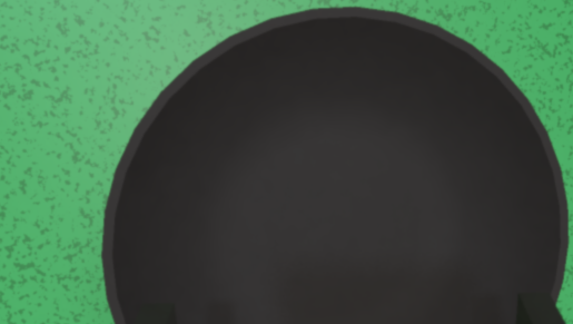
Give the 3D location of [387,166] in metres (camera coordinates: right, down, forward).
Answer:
(0.036, 0.002, 0.242)

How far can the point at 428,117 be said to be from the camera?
234mm

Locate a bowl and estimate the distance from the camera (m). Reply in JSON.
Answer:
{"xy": [337, 229], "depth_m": 0.243}

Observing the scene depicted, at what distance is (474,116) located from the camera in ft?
0.744

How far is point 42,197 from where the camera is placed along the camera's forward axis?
0.235 meters

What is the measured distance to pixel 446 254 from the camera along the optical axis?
24.6cm

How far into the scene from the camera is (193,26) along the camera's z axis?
0.234 m

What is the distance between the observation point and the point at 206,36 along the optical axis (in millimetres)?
235

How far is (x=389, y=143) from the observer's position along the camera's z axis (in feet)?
0.792

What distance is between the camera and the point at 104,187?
0.778 feet

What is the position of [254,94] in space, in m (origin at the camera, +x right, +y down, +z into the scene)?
(-0.010, -0.022, 0.224)
